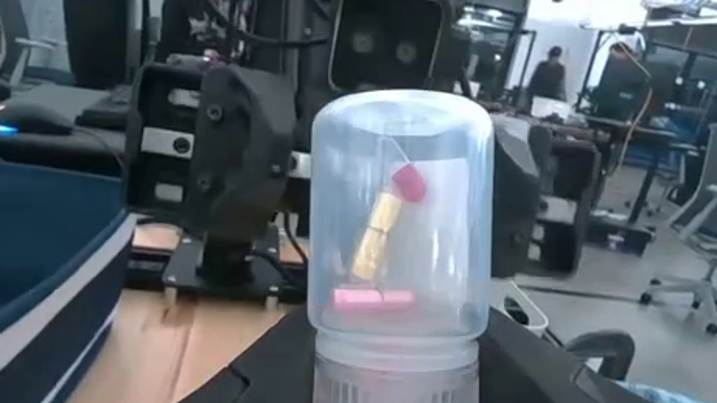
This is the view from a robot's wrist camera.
the point at (x=344, y=360) camera range - 0.3 feet
the point at (x=714, y=259) camera range - 9.8 feet
the point at (x=705, y=28) camera range - 16.2 feet
the point at (x=162, y=301) camera range - 1.7 feet
